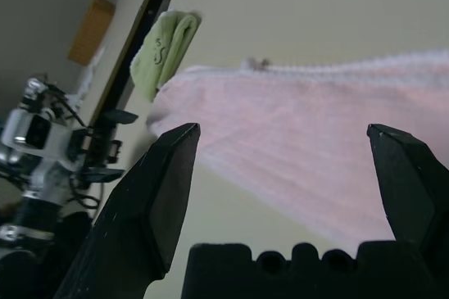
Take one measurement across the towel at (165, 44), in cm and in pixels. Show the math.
True size ≈ 16.9 cm
Endpoints: (140, 92), (183, 12)
Apparent size = √((183 − 140)² + (92 − 12)²) = 91 px
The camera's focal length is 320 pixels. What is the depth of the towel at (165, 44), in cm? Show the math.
Depth = focal length × true size / apparent size = 320 × 16.9 / 91 = 59.4 cm
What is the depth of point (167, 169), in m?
0.093
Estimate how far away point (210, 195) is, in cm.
33.5
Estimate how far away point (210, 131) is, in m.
0.365
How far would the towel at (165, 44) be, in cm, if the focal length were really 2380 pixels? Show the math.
Depth = focal length × true size / apparent size = 2380 × 16.9 / 91 = 442.0 cm
